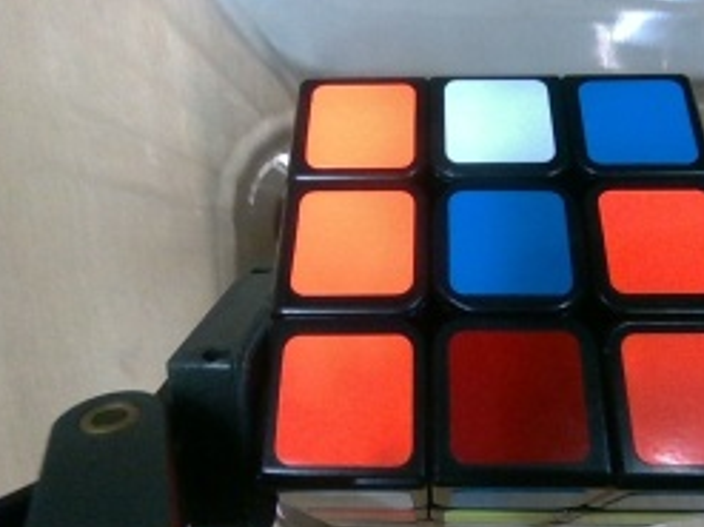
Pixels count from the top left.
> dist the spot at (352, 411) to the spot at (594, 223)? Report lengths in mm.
~39 mm
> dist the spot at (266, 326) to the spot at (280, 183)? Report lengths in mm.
~101 mm
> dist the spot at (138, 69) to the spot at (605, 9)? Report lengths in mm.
~131 mm
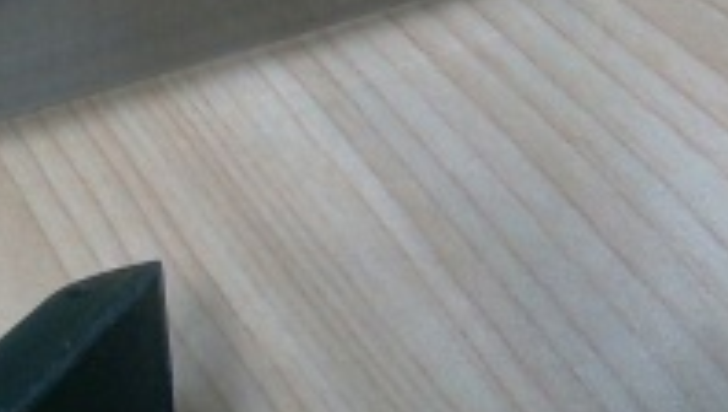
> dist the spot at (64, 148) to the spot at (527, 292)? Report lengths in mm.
~74 mm
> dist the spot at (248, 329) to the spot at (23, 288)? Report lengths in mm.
~33 mm
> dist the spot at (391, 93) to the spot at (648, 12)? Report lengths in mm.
~47 mm
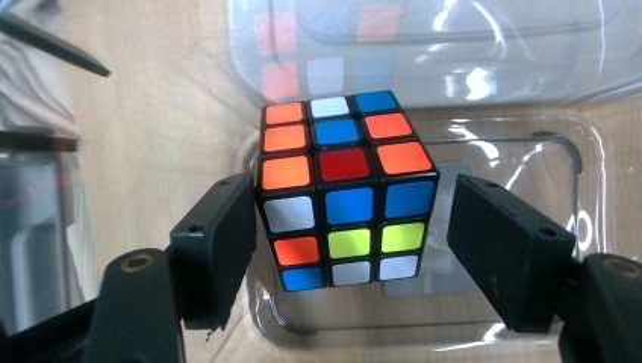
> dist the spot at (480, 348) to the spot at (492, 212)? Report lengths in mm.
~139 mm
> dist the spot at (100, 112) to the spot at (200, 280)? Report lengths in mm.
~157 mm
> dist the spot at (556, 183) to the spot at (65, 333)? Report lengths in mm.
~213 mm
